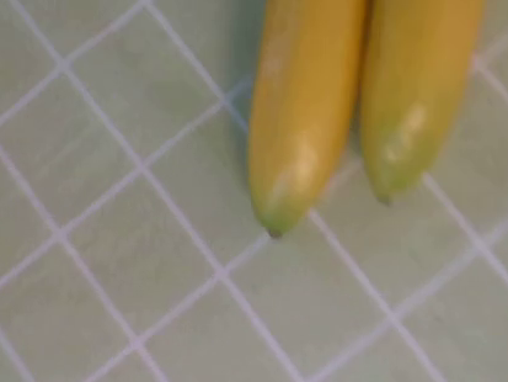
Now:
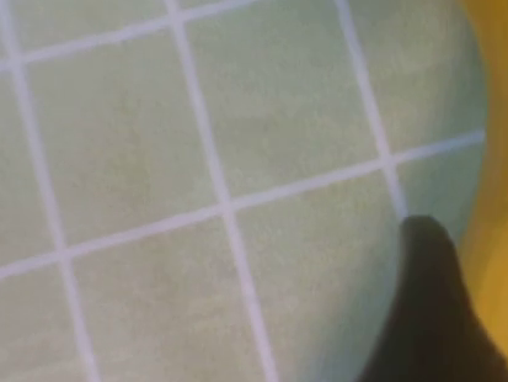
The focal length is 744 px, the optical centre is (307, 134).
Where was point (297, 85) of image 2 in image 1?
out of view
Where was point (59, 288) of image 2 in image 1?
[69, 90]
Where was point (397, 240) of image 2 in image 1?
out of view
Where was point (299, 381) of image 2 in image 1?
[227, 77]
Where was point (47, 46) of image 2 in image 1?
out of view
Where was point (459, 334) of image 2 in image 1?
on the gripper
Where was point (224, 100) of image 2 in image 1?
out of view
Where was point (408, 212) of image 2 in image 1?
out of view
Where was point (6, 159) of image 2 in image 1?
[7, 31]
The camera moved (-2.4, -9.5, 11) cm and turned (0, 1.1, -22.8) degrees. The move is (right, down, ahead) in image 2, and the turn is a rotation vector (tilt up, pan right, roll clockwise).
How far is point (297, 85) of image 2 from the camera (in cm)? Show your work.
Same point in image 1: out of view, so can't triangulate
Depth ≈ 19.1 cm
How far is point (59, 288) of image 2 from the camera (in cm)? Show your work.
Same point in image 1: (69, 90)
Lens distortion: small
Without the rotation = (69, 90) rotated by (0, -1.1, 22.8) degrees = (89, -2)
Shift in y = -2 - 288 = -290 px
Pixels from centre = -2 - 134 = -136 px
Depth = (focal length * move down - pixels from centre * move ahead) / shift = (744 * (-9.5) - (-136) * 11) / (-290) = (-7068 - (-1496)) / (-290) = -5572 / (-290) = 19.2 cm
